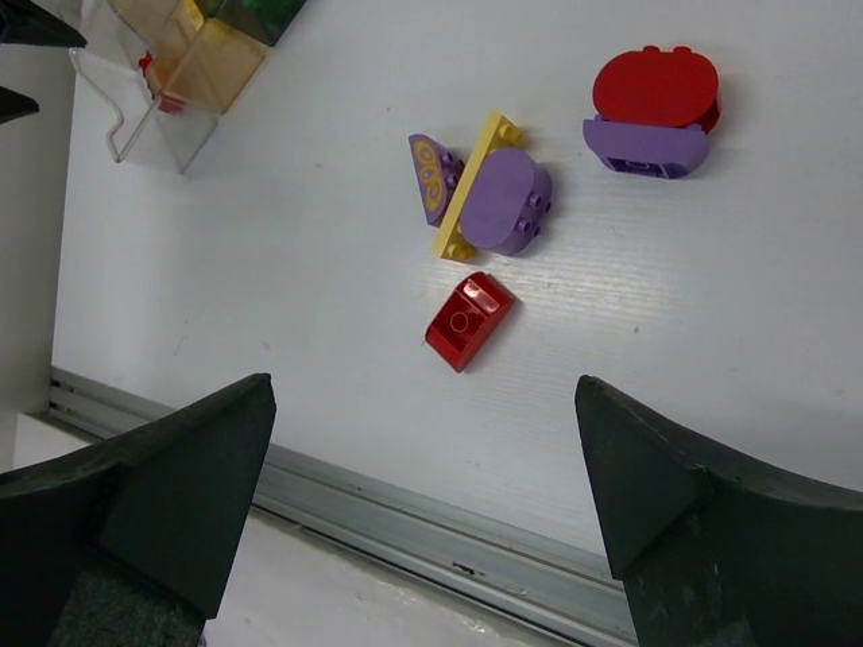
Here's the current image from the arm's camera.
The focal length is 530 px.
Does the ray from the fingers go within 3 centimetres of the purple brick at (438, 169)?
no
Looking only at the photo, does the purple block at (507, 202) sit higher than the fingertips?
yes
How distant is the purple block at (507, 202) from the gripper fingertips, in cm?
roughly 19.5 centimetres
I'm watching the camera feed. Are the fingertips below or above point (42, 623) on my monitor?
above
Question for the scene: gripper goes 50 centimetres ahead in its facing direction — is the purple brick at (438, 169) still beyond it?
no
